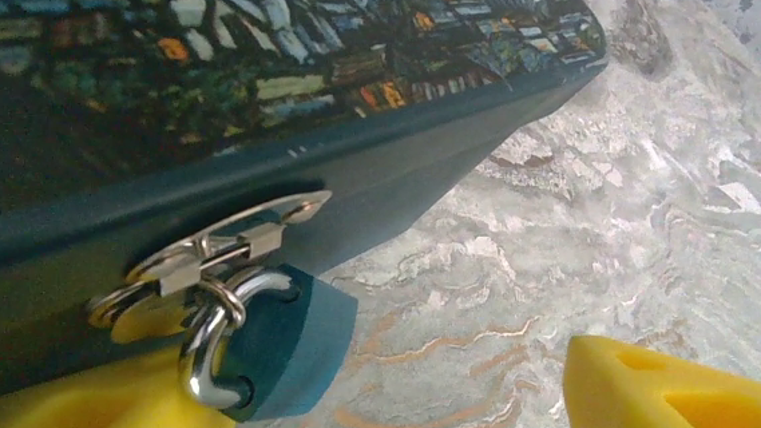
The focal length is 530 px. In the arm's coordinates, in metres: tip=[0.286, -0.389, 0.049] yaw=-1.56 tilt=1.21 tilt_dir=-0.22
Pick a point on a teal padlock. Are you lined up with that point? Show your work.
Teal padlock: pixel (282, 357)
Spot straight below the gripper: (332, 407)
Error right in the image ≈ -0.025 m
Error up in the image ≈ -0.007 m, ignoring height (the point only appears above the landing spot because of the viewpoint)
Image right, in the arm's axes = (cos(yaw), sin(yaw)) = (cos(-1.56), sin(-1.56)) = (0.011, -1.000)
Image up, in the arm's axes = (-sin(yaw), cos(yaw)) = (1.000, 0.011)
Move = error right × image right + error up × image up = -0.025 × (0.011, -1.000) + (-0.007) × (1.000, 0.011) = (-0.007, 0.025) m
Goal = tip + move = (0.286, -0.389) + (-0.007, 0.025) = (0.279, -0.364) m
Distance to move = √((-0.007)² + 0.025²) = 0.026 m
Lined up (within 0.02 m)? 0.026 ≥ 0.02, so no
